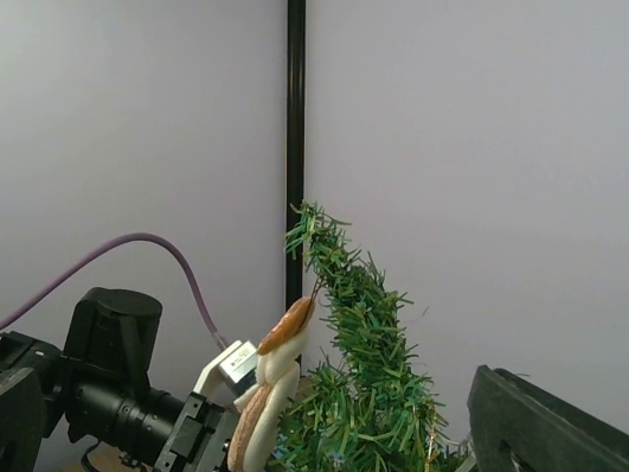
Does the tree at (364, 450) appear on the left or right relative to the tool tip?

That's right.

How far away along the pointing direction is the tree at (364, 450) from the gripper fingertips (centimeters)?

Around 10.1 cm to go.

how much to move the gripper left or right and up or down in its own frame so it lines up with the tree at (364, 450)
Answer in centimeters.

It's 5.9 cm right and 13.7 cm down in the gripper's frame.

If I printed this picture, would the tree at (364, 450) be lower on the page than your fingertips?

Yes.

